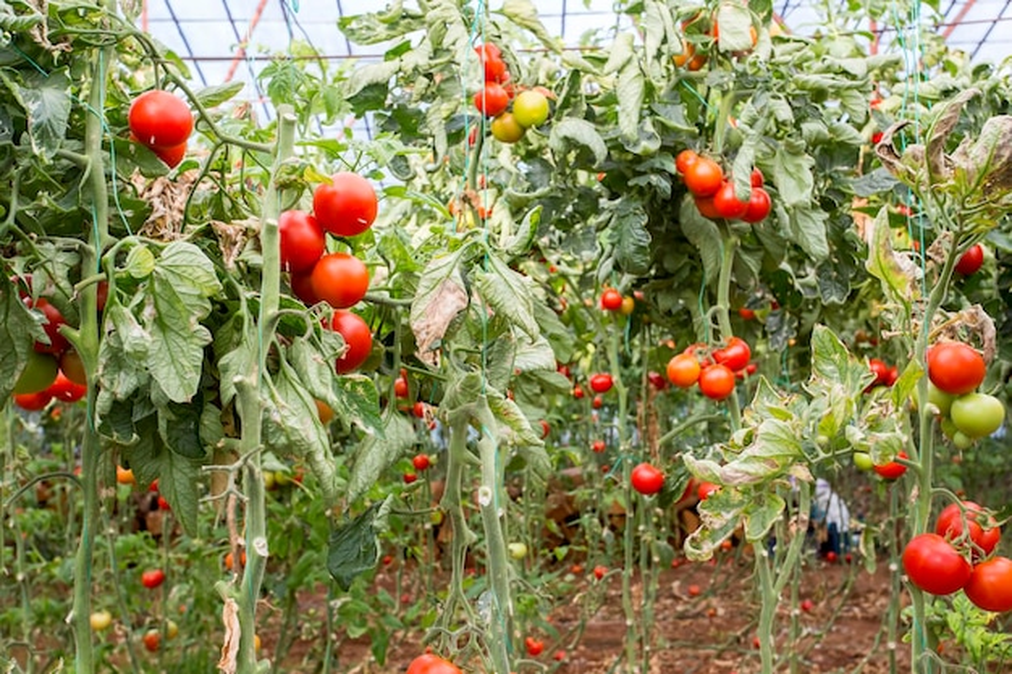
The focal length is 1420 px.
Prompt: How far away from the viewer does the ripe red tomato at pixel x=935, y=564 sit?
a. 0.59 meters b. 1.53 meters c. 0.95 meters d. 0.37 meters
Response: b.

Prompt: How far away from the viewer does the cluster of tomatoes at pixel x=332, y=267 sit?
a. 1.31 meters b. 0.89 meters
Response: a.

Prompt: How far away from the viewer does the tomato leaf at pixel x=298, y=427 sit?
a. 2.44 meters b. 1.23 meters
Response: b.

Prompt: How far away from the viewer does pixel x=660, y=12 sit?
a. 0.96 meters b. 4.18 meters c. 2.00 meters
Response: c.

